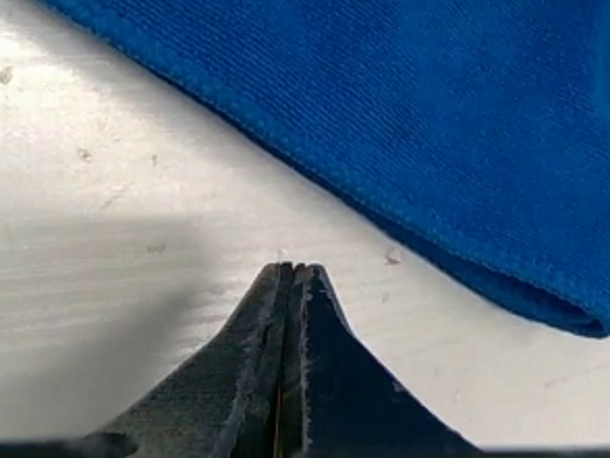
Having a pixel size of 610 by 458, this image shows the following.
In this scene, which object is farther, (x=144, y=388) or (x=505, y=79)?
(x=505, y=79)

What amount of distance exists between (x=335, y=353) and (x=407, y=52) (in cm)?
9.8

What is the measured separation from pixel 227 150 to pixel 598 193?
99mm

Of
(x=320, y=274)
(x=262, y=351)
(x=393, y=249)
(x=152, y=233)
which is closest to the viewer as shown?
(x=262, y=351)

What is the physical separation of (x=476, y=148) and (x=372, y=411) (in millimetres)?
118

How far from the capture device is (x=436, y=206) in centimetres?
18.7

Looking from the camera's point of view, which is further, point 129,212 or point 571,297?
point 571,297

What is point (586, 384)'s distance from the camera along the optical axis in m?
0.226

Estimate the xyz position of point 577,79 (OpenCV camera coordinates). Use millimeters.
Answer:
(70, -38, 202)

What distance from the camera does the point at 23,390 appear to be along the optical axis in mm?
155

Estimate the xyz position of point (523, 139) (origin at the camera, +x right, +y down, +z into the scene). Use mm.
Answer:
(54, -22, 197)

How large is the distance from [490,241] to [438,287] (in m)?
0.017

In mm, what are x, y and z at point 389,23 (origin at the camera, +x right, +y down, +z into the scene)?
(19, -46, 177)

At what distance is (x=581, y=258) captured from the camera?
204 millimetres

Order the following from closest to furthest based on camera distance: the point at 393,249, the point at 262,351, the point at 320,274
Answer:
the point at 262,351, the point at 320,274, the point at 393,249

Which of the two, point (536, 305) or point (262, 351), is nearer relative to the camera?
point (262, 351)

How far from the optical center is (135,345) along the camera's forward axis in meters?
0.164

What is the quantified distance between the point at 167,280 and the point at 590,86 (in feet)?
0.388

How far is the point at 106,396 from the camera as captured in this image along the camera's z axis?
6.37 inches

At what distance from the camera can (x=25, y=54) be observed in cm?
15.1

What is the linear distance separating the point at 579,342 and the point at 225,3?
0.448 ft

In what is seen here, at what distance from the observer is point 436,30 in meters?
0.183

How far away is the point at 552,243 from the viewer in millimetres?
201
